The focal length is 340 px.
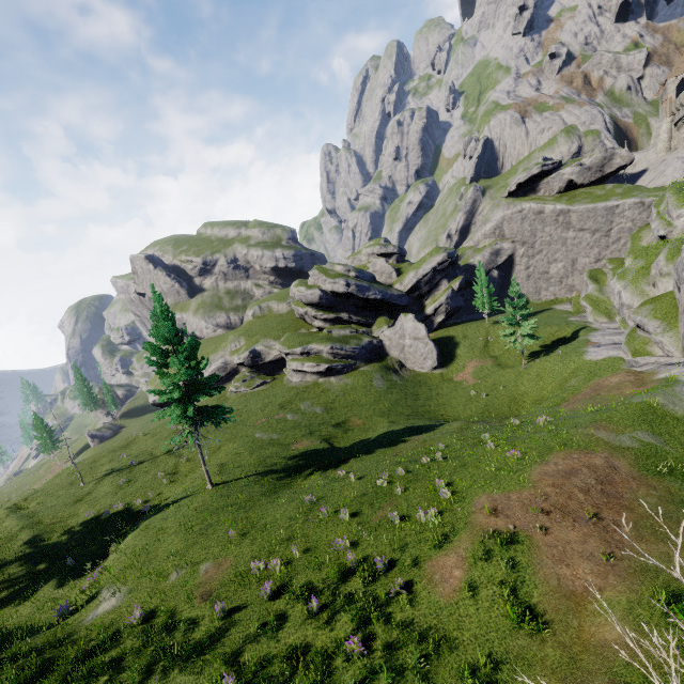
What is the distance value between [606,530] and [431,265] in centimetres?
4797

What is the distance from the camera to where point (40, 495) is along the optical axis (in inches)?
1313

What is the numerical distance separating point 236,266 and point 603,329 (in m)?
64.9

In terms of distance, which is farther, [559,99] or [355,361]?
[559,99]

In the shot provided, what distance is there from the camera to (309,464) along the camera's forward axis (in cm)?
2873

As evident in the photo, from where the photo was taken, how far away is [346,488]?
22.3 m

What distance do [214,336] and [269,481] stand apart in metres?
47.9

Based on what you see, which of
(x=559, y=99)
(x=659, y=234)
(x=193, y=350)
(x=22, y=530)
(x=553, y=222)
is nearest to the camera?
(x=193, y=350)

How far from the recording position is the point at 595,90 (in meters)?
78.5

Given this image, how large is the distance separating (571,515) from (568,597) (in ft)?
11.7

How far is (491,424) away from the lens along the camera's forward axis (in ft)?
98.6

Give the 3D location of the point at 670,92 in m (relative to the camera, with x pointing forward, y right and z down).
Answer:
(58.88, 56.58, -42.96)

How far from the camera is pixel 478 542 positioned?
14.1 m

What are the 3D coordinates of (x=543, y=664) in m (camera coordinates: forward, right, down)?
(9.98, 5.88, 9.41)

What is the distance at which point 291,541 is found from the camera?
18047 mm

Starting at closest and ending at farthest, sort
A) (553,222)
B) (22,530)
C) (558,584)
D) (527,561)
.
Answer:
(558,584) → (527,561) → (22,530) → (553,222)

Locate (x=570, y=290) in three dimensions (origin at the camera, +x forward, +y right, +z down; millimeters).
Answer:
(57938, 38655, -8781)

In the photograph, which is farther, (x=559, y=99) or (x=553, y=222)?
(x=559, y=99)

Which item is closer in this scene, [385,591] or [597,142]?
[385,591]

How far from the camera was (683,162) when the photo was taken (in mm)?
50094

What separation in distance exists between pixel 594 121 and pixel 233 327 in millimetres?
85153

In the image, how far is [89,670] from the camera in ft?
44.4

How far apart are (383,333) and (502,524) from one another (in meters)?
40.1
